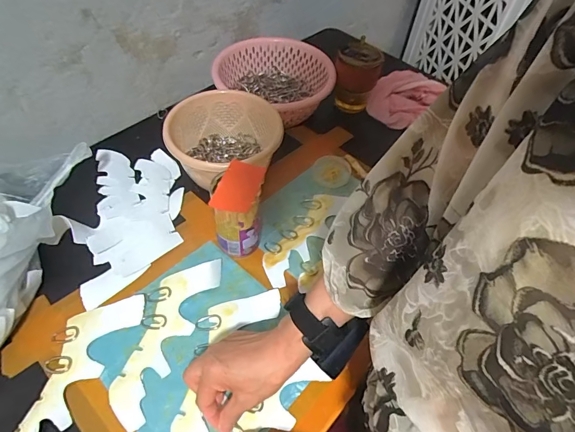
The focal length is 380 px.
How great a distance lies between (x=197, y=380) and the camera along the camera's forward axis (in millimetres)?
405

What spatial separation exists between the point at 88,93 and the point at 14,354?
393 mm

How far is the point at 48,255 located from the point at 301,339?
0.380 metres

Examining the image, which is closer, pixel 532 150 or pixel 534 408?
pixel 534 408

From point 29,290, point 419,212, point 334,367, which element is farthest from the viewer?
point 29,290

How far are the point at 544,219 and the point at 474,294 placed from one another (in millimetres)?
52

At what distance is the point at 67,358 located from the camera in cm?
44.8

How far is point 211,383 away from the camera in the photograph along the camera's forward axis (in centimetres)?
37.6

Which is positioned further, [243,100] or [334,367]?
[243,100]

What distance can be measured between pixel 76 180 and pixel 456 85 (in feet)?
1.782

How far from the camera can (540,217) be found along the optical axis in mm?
161

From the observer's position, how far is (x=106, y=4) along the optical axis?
0.543 m

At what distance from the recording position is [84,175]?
1.956 feet

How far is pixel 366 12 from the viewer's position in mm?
1025

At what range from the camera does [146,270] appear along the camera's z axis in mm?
524

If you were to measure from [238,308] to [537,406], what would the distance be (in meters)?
0.396

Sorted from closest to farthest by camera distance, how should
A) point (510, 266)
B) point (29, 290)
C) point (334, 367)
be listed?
1. point (510, 266)
2. point (334, 367)
3. point (29, 290)

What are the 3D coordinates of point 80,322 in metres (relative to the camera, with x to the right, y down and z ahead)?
(-0.261, 0.134, 0.476)

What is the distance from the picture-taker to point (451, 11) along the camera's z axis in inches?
38.10

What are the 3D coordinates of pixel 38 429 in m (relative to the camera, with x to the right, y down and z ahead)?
(-0.265, 0.227, 0.402)

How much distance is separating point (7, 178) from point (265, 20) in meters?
0.562

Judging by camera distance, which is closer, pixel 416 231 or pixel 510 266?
pixel 510 266

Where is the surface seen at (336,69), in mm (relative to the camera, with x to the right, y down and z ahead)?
(90, -271, 699)
